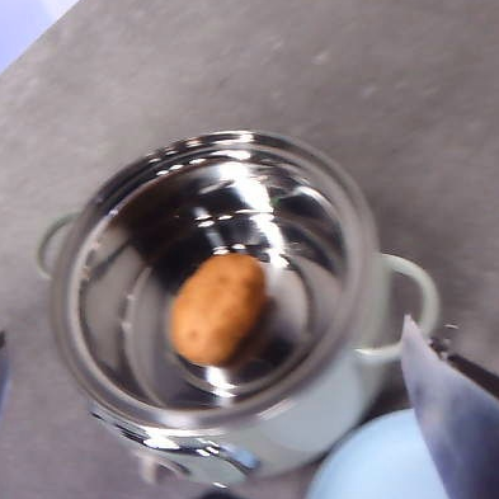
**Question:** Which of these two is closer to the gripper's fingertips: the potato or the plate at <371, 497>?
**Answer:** The potato

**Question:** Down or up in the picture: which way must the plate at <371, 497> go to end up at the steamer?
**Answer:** Up

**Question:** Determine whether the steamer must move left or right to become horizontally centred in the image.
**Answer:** Right

